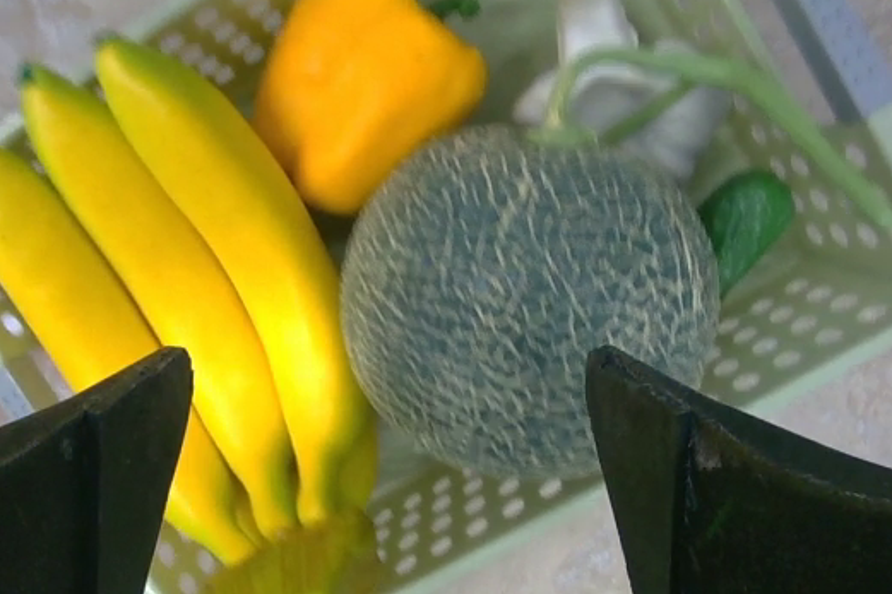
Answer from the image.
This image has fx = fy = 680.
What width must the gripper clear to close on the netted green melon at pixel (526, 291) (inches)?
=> about 4.4 in
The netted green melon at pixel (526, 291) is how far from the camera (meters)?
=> about 0.174 m
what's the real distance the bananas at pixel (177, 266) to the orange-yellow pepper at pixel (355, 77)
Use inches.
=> about 3.3 in
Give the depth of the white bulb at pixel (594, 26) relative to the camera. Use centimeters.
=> about 23.8 cm
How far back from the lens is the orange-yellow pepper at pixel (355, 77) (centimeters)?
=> about 21.9 cm
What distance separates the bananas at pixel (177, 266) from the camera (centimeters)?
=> about 22.0 cm
